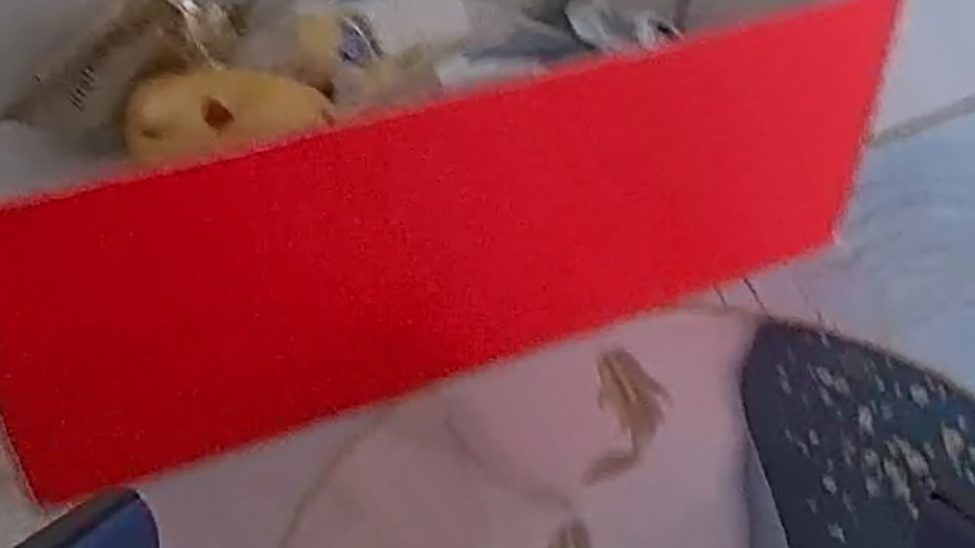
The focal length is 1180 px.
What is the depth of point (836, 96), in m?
0.348
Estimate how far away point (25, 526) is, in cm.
29.2
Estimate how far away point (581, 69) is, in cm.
28.6
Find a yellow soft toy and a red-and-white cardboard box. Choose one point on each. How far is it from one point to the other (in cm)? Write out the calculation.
Yellow soft toy: at (205, 111), depth ~ 36.6 cm
Red-and-white cardboard box: at (171, 315), depth ~ 27.3 cm
Gap across the image ~ 6.0 cm
Depth gap = 36.6 - 27.3 = 9.3 cm
Total distance = sqrt(gap across the image**2 + depth gap**2) = sqrt(6.0**2 + 9.3**2) = 11.1 cm
